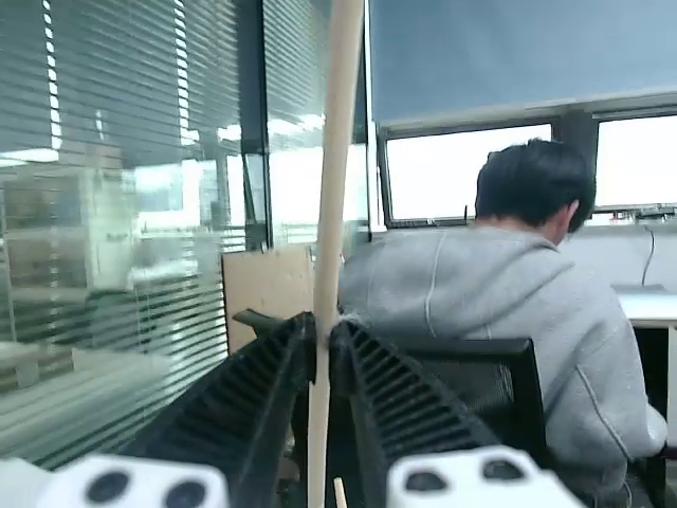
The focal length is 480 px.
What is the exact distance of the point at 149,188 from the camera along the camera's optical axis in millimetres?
1119

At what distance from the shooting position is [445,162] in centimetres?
252.4

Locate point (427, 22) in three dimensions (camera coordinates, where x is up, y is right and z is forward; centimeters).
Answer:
(113.6, 39.3, 234.9)

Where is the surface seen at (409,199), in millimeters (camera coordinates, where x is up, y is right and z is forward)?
(302, 342, 2618)

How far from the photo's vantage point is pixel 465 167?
8.165ft

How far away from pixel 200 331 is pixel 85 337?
0.32m

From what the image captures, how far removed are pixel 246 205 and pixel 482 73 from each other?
145.2 centimetres

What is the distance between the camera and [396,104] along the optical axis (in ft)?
8.03

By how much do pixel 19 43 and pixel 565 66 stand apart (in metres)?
2.09

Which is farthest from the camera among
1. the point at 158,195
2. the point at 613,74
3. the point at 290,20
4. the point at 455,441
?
the point at 613,74

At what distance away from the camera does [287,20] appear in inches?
65.60

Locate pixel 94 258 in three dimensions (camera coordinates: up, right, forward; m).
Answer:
(-0.009, -0.521, 0.986)

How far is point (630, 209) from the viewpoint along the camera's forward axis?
7.201 feet

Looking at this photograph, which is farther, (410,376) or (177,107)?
(177,107)

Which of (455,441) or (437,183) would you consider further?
(437,183)

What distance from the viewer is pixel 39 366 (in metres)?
0.87

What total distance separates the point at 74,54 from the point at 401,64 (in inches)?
69.66

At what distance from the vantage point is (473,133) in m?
2.46

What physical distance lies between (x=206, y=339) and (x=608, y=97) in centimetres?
196.7

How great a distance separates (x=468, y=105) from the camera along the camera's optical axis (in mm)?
2320

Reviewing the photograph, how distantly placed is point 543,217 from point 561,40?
1.62 meters

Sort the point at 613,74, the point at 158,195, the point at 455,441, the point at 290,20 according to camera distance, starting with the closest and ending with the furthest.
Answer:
the point at 455,441 < the point at 158,195 < the point at 290,20 < the point at 613,74

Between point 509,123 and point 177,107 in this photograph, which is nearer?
point 177,107
